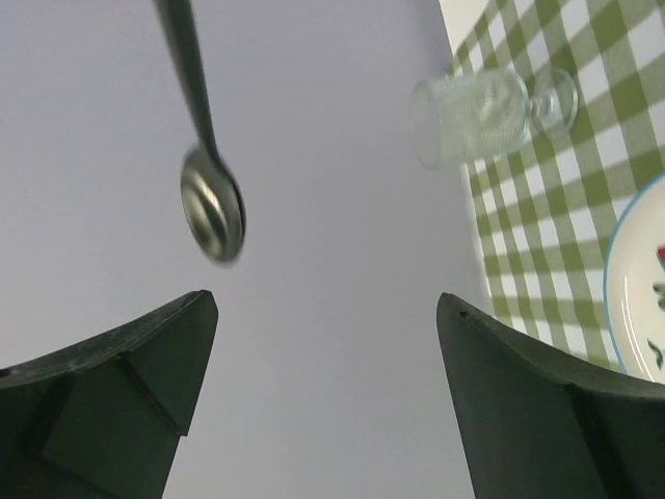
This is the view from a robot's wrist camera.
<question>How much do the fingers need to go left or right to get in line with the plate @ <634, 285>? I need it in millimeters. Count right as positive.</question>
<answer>+206</answer>
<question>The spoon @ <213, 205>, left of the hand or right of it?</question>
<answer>left</answer>
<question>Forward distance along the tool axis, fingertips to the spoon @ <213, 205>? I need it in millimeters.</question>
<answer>35</answer>
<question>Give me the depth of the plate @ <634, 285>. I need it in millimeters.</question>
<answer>274</answer>
